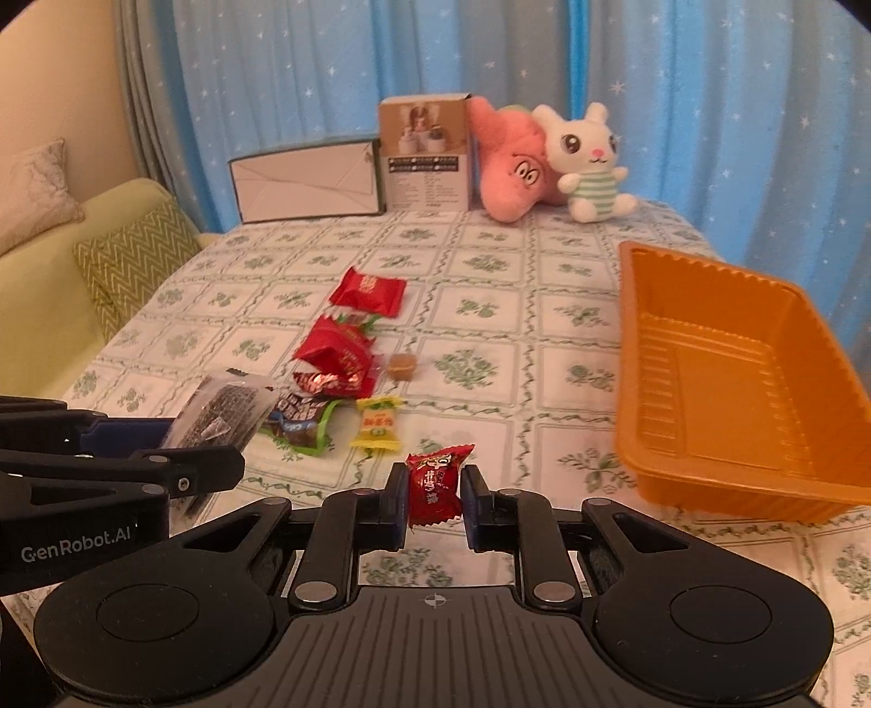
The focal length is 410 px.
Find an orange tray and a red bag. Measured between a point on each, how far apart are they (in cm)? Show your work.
Orange tray: at (745, 409), depth ~ 25.9 cm
Red bag: at (370, 293), depth ~ 37.9 cm
Offset across the image ~ 33.0 cm
Depth offset = 37.9 - 25.9 = 12.0 cm
Straight-line distance = sqrt(offset across the image**2 + depth offset**2) = sqrt(33.0**2 + 12.0**2) = 35.1 cm
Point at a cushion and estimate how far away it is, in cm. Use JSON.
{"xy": [125, 264], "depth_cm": 93.9}
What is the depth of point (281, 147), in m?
0.582
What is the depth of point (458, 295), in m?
0.401
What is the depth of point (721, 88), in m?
0.477
